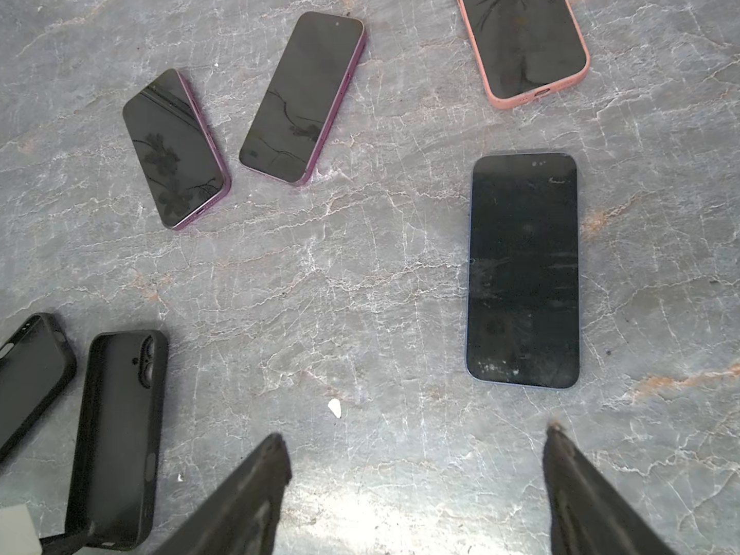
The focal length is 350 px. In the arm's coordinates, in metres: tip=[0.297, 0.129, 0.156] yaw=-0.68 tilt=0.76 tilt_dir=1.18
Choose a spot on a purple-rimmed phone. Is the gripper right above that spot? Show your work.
Purple-rimmed phone: pixel (303, 99)
Spot straight below the gripper: (464, 394)
Error right in the picture ≈ -0.127 m
Error up in the picture ≈ 0.223 m
Picture right, in the arm's axes = (cos(yaw), sin(yaw)) = (cos(-0.68), sin(-0.68)) = (0.778, -0.629)
Picture up, in the arm's axes = (-sin(yaw), cos(yaw)) = (0.629, 0.778)
Move = error right * picture right + error up * picture up = -0.127 * (0.778, -0.629) + 0.223 * (0.629, 0.778) = (0.041, 0.253) m
Goal = tip + move = (0.297, 0.129) + (0.041, 0.253) = (0.338, 0.382) m
Length of the move = sqrt(0.041^2 + 0.253^2) = 0.256 m
Lined up (within 0.02 m)? 0.256 >= 0.02, so no
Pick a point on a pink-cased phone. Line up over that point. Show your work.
Pink-cased phone: pixel (525, 29)
Spot straight below the gripper: (464, 394)
Error right in the picture ≈ 0.057 m
Error up in the picture ≈ 0.246 m
Picture right, in the arm's axes = (cos(yaw), sin(yaw)) = (cos(-0.68), sin(-0.68)) = (0.778, -0.629)
Picture up, in the arm's axes = (-sin(yaw), cos(yaw)) = (0.629, 0.778)
Move = error right * picture right + error up * picture up = 0.057 * (0.778, -0.629) + 0.246 * (0.629, 0.778) = (0.199, 0.156) m
Goal = tip + move = (0.297, 0.129) + (0.199, 0.156) = (0.496, 0.285) m
Length of the move = sqrt(0.199^2 + 0.156^2) = 0.253 m
Lined up already (within 0.02 m)? 0.253 >= 0.02, so no
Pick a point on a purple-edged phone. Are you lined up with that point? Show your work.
Purple-edged phone: pixel (176, 146)
Spot straight below the gripper: (464, 394)
Error right in the picture ≈ -0.255 m
Error up in the picture ≈ 0.198 m
Picture right, in the arm's axes = (cos(yaw), sin(yaw)) = (cos(-0.68), sin(-0.68)) = (0.778, -0.629)
Picture up, in the arm's axes = (-sin(yaw), cos(yaw)) = (0.629, 0.778)
Move = error right * picture right + error up * picture up = -0.255 * (0.778, -0.629) + 0.198 * (0.629, 0.778) = (-0.074, 0.314) m
Goal = tip + move = (0.297, 0.129) + (-0.074, 0.314) = (0.223, 0.443) m
Length of the move = sqrt((-0.074)^2 + 0.314^2) = 0.323 m
Lined up (within 0.02 m)? 0.323 >= 0.02, so no
